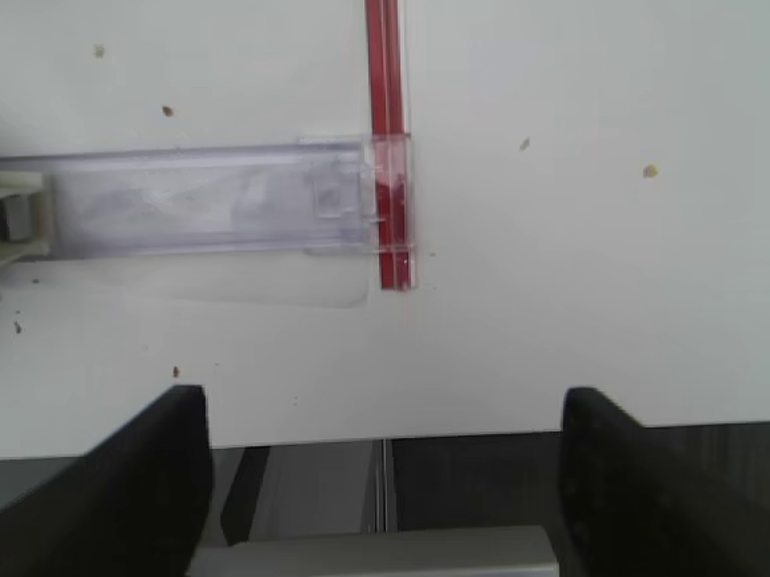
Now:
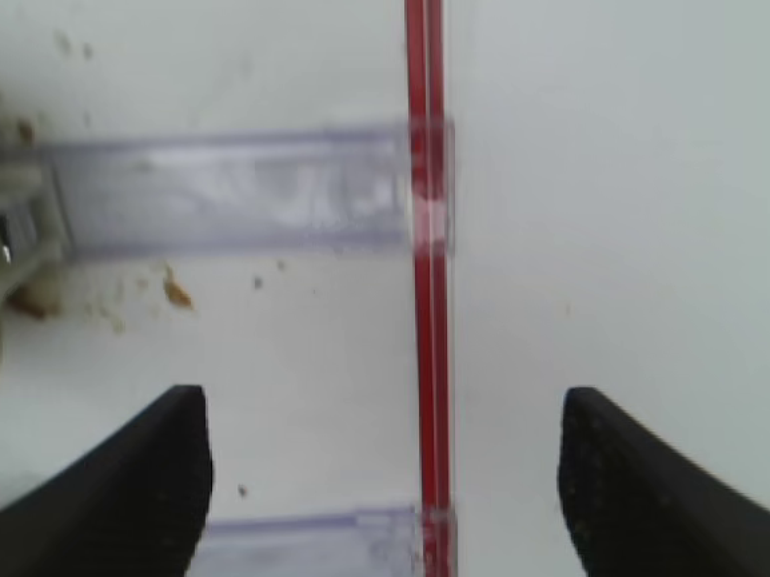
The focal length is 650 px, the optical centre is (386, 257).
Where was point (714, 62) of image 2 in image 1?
out of view
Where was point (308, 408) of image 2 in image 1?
[243, 5]
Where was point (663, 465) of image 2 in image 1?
on the gripper
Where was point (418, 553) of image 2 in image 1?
[373, 219]
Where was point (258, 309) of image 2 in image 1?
out of view
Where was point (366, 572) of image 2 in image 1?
[313, 245]
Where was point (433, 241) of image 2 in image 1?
out of view
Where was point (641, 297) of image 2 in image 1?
out of view
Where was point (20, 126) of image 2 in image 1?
out of view
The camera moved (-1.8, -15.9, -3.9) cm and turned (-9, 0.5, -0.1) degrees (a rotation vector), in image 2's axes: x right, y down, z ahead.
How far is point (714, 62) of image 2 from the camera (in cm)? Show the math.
Same point in image 1: out of view, so can't triangulate
Estimated depth ≈ 18.5 cm
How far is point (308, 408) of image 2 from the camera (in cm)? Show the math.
Same point in image 1: (243, 5)
Lens distortion: small
Without the rotation = (243, 5) rotated by (9, -0.5, 0.1) degrees = (226, -122)
Disparity in y = -122 − 408 = -530 px
Pixels from centre = -122 − 257 = -379 px
Depth = (focal length × move down − pixels from centre × move ahead) ÷ disparity = (650 × (-15.9) − (-379) × (-3.9)) ÷ (-530) = (-10335 − 1478.1) ÷ (-530) = -11813.1 ÷ (-530) = 22.3 cm
